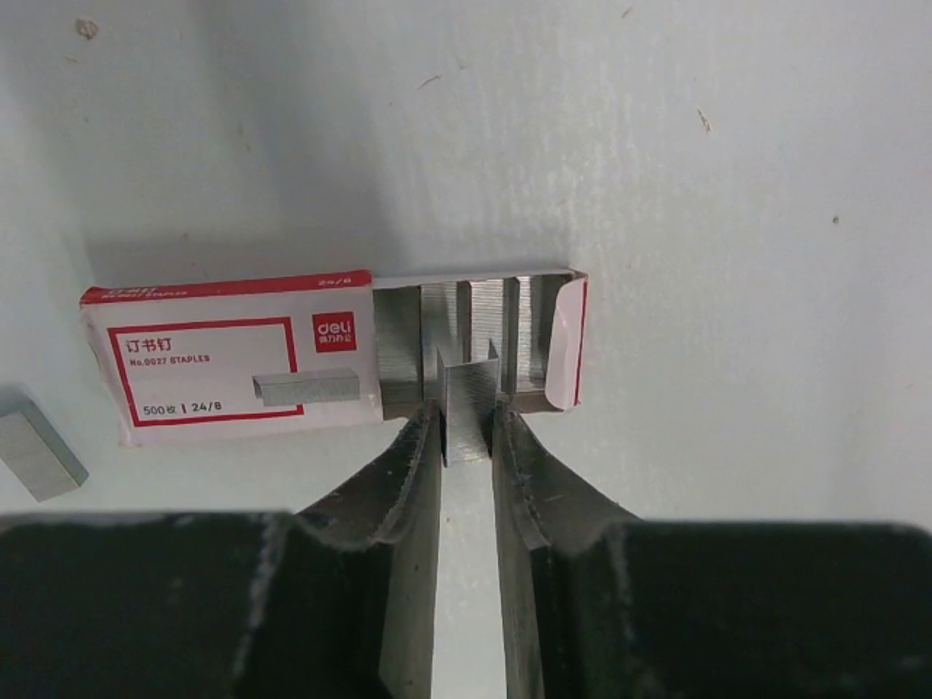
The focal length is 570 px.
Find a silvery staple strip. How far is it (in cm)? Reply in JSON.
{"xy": [37, 455], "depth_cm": 15.0}
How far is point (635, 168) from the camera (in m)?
0.144
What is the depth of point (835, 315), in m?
0.169
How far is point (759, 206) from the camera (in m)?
0.153
